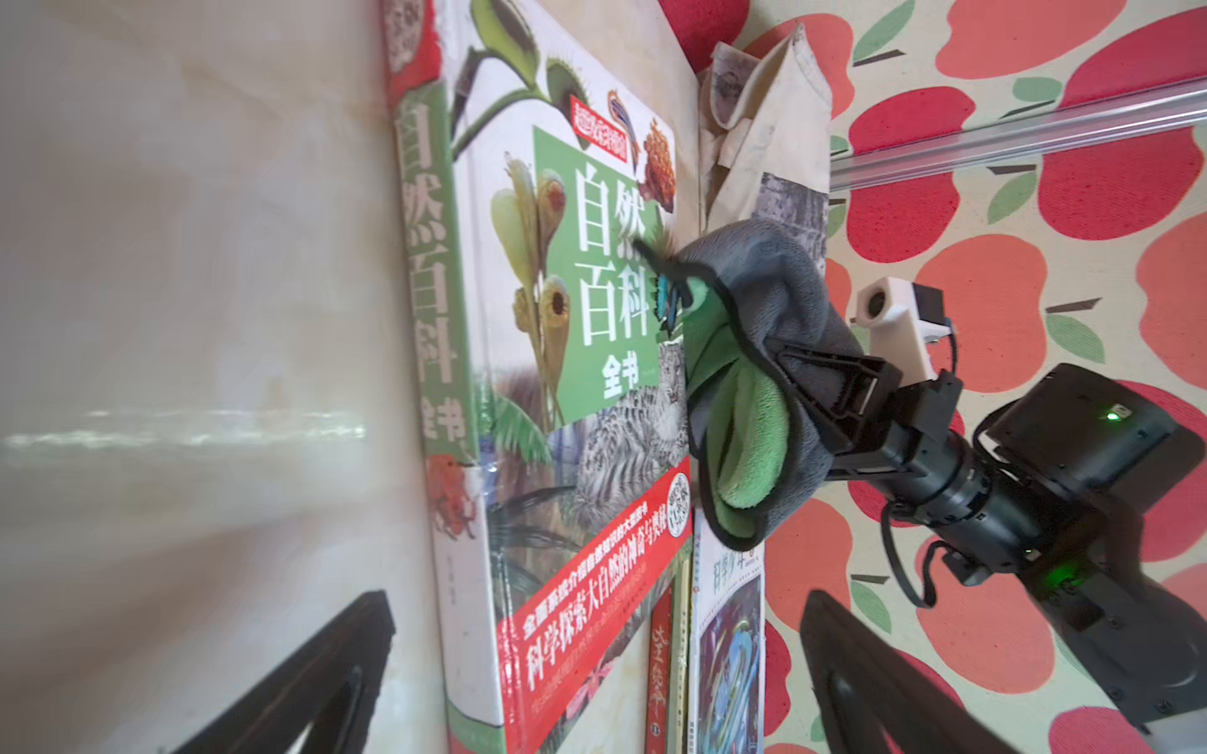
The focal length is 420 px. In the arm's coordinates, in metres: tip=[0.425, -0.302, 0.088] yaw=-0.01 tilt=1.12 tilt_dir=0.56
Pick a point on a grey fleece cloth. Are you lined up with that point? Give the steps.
Grey fleece cloth: pixel (756, 268)
Going straight down, the gripper lands at: (392, 547)
Offset right in the picture ≈ 0.177 m
Offset up in the picture ≈ 0.113 m
Picture right, in the arm's axes = (cos(yaw), sin(yaw)) = (cos(-0.01), sin(-0.01)) = (1.000, -0.010)
Picture up, in the arm's axes = (-sin(yaw), cos(yaw)) = (0.010, 1.000)
Move = offset right * picture right + offset up * picture up = 0.177 * (1.000, -0.010) + 0.113 * (0.010, 1.000) = (0.178, 0.111) m
New position = tip + move = (0.425, -0.302) + (0.178, 0.111) = (0.603, -0.191) m
Distance to move = sqrt(0.178^2 + 0.111^2) = 0.210 m
Lined up (within 0.02 m)? 0.210 >= 0.02, so no
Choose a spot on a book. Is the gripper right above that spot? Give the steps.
Book: pixel (534, 152)
Going straight down, the gripper lands at: (392, 547)
Offset right in the picture ≈ 0.032 m
Offset up in the picture ≈ 0.124 m
Picture right, in the arm's axes = (cos(yaw), sin(yaw)) = (cos(-0.01), sin(-0.01)) = (1.000, -0.010)
Picture up, in the arm's axes = (-sin(yaw), cos(yaw)) = (0.010, 1.000)
Move = offset right * picture right + offset up * picture up = 0.032 * (1.000, -0.010) + 0.124 * (0.010, 1.000) = (0.033, 0.124) m
New position = tip + move = (0.425, -0.302) + (0.033, 0.124) = (0.458, -0.178) m
Distance to move = sqrt(0.033^2 + 0.124^2) = 0.128 m
Lined up (within 0.02 m)? 0.128 >= 0.02, so no
